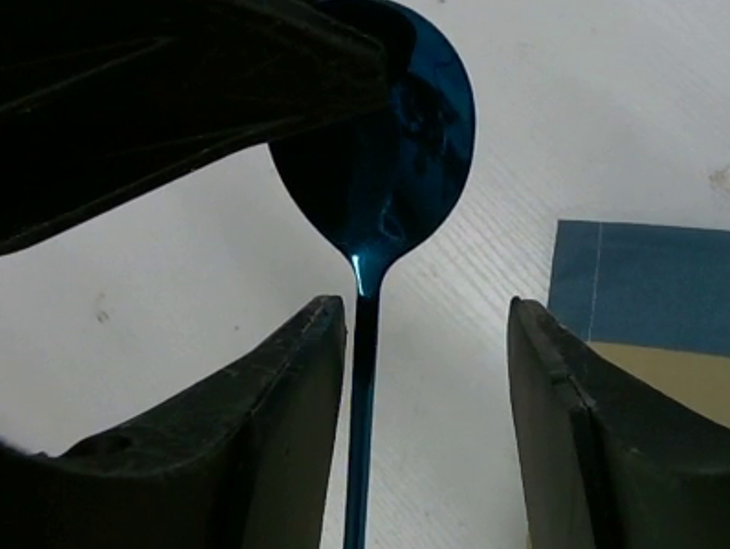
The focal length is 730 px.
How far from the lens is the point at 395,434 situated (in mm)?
383

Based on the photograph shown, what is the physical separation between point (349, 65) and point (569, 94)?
0.996ft

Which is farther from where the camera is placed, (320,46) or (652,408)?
(320,46)

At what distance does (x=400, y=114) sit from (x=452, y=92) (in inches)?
0.40

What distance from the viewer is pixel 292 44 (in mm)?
113

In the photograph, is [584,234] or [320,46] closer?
[320,46]

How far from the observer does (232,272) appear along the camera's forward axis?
0.423 m

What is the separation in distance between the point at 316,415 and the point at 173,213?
0.345 meters

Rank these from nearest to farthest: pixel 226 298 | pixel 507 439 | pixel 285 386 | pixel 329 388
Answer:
1. pixel 285 386
2. pixel 329 388
3. pixel 507 439
4. pixel 226 298

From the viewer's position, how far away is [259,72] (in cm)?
11.7

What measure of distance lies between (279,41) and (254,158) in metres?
0.326

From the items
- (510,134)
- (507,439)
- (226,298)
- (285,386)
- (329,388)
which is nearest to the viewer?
(285,386)

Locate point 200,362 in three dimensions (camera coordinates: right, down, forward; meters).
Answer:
(-0.091, 0.048, 0.417)

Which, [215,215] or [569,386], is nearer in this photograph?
[569,386]

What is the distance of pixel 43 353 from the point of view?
1.456 ft

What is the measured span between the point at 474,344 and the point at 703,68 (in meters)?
0.196

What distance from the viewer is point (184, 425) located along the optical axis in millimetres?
85

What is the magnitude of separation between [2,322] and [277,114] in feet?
1.282

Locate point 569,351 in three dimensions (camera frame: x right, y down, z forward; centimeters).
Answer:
(3.1, 1.2, 10.8)

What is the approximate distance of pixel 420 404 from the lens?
0.382 meters

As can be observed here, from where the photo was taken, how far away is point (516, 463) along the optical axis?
1.196ft

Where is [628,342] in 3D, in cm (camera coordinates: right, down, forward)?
(13.2, 3.4, 35.8)

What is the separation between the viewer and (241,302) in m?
0.418
